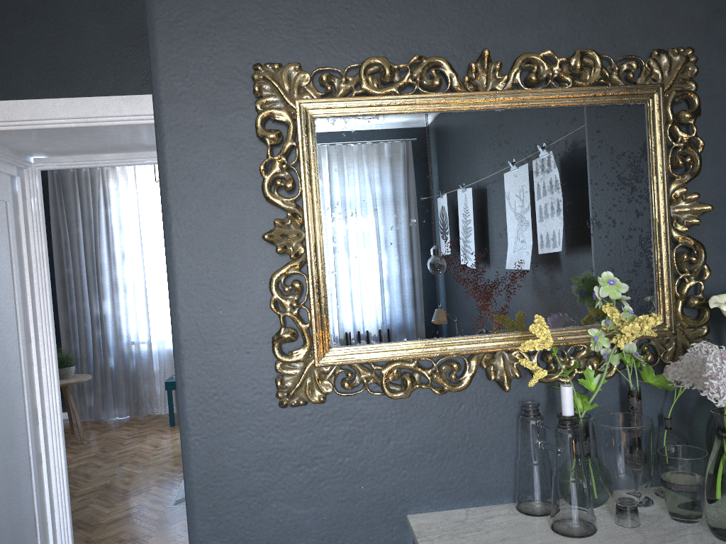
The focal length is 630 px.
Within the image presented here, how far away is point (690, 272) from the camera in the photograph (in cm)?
149

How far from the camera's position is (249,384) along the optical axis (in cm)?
143

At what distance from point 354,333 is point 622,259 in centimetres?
66

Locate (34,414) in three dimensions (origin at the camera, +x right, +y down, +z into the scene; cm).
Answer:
(-170, 69, 325)

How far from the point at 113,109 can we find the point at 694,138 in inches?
79.5

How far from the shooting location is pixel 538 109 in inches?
57.6

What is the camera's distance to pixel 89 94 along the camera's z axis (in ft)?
8.08

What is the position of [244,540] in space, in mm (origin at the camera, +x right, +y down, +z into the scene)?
(-273, 595, 1444)

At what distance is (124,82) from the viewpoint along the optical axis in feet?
8.12

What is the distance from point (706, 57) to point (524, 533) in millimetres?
1202

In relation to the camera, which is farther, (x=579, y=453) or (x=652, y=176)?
(x=652, y=176)

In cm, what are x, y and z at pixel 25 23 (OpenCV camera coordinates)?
(-130, -100, 243)

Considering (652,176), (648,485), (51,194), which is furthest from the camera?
(51,194)

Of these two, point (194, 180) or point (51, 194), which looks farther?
point (51, 194)

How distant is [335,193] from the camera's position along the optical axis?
1420 millimetres

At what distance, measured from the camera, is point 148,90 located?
2484mm

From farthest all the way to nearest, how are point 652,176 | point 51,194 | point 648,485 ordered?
point 51,194 > point 652,176 > point 648,485

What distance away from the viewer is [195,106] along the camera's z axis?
1402mm

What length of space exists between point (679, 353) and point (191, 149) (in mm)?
1242

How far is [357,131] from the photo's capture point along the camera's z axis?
1421mm

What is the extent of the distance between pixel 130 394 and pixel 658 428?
20.9 ft

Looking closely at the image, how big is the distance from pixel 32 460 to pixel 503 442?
2.68 metres

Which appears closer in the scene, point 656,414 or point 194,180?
point 194,180
